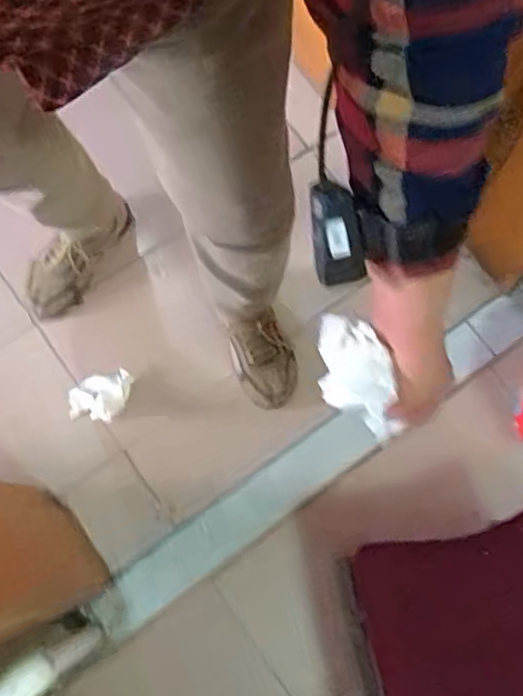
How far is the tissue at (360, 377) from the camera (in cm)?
53.3
